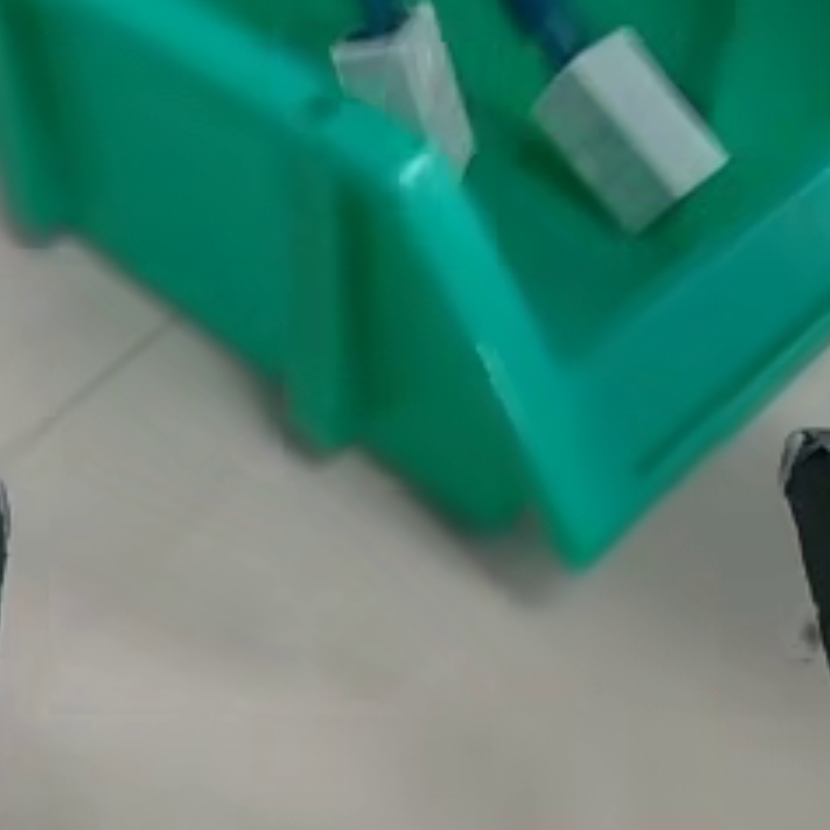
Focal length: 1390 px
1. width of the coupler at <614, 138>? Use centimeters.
~2.3 centimeters
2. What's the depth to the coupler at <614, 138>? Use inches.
~10.3 inches
